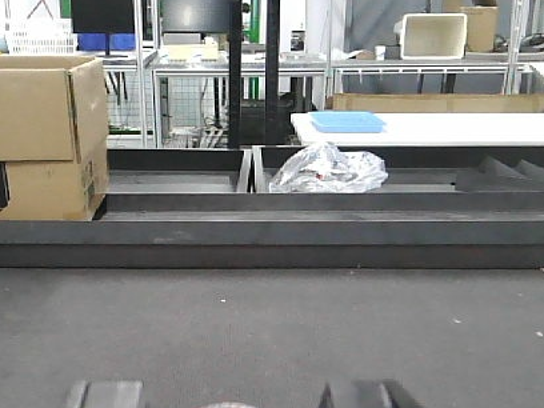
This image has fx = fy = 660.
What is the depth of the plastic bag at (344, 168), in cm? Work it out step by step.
Actual size ≈ 24.5 cm
Edges: (282, 168), (384, 168)
Size in the image = 384 - 282 = 102 px
Depth = focal length * actual size / size in the image = 660 * 24.5 / 102 = 158.5 cm
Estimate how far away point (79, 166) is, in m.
0.95
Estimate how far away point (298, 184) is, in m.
1.55
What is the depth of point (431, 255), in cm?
94.3
